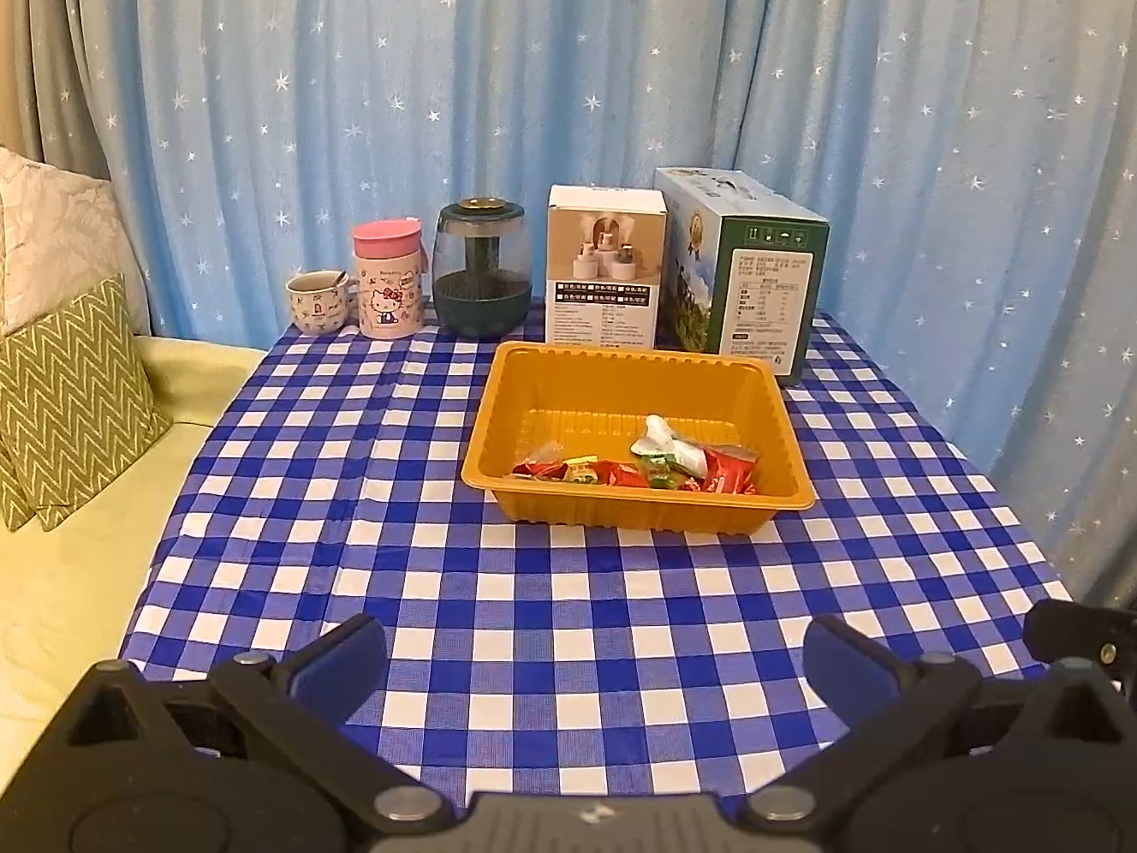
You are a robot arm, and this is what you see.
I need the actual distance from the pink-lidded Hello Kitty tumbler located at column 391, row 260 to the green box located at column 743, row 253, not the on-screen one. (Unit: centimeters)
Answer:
41.3 cm.
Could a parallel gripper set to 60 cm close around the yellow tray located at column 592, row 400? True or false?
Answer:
True.
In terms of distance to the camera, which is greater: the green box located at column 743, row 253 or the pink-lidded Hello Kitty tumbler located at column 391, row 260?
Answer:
The pink-lidded Hello Kitty tumbler.
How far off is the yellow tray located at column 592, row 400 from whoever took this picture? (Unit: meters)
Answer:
0.636 m.
